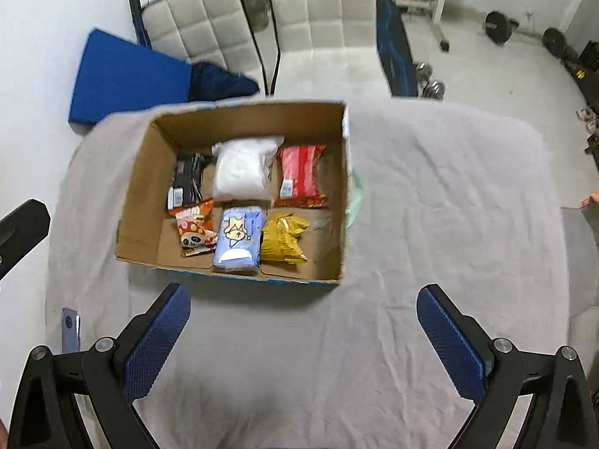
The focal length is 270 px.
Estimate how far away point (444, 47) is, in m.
1.50
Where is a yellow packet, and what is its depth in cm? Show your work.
Pixel: (278, 247)
Opposite edges: (283, 261), (285, 215)
Apparent size = √((285 - 283)² + (261 - 215)²) = 46 px
Real size ≈ 6.8 cm
Depth = focal length × real size / apparent size = 270 × 6.8 / 46 = 39.9 cm
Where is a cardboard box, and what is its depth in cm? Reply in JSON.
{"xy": [147, 235], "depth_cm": 42.7}
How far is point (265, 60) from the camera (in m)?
1.04
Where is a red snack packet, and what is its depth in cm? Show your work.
Pixel: (300, 191)
Opposite edges: (299, 145), (300, 207)
Apparent size = √((300 - 299)² + (207 - 145)²) = 62 px
Real size ≈ 10.2 cm
Depth = focal length × real size / apparent size = 270 × 10.2 / 62 = 44.4 cm
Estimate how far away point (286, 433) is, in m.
0.32
